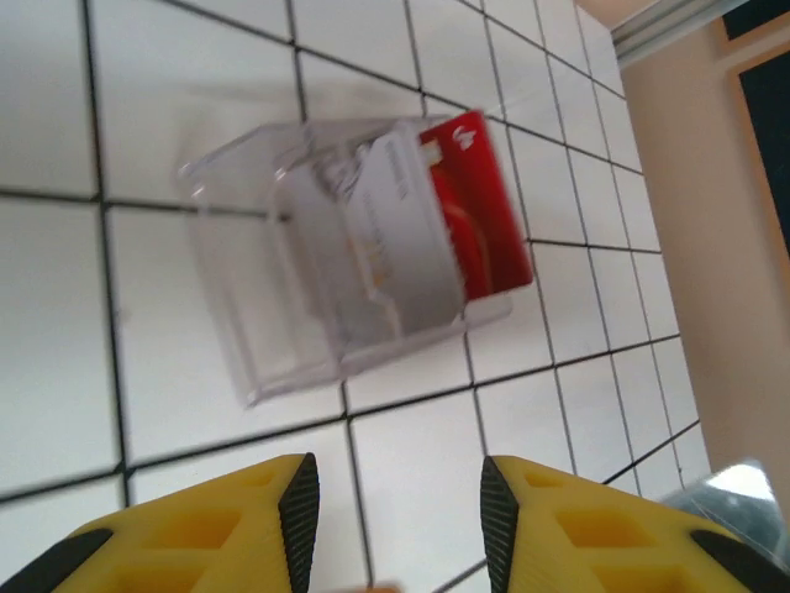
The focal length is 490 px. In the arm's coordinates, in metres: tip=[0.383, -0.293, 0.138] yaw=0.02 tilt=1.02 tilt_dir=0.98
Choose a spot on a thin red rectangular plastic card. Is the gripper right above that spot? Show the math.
Thin red rectangular plastic card: at (482, 204)
Going straight down, the gripper lands at: (168, 466)
Gap right in the picture: about 0.102 m
Gap up in the picture: about 0.117 m
Picture right, in the arm's axes = (cos(yaw), sin(yaw)) = (cos(0.02), sin(0.02)) = (1.000, 0.020)
Picture up, in the arm's axes = (-sin(yaw), cos(yaw)) = (-0.020, 1.000)
Move = gap right * picture right + gap up * picture up = 0.102 * (1.000, 0.020) + 0.117 * (-0.020, 1.000) = (0.100, 0.119) m
Target = tip + move = (0.383, -0.293) + (0.100, 0.119) = (0.483, -0.174) m
Length of the move = sqrt(0.100^2 + 0.119^2) = 0.155 m
Lined up (within 0.02 m)? 0.155 >= 0.02, so no
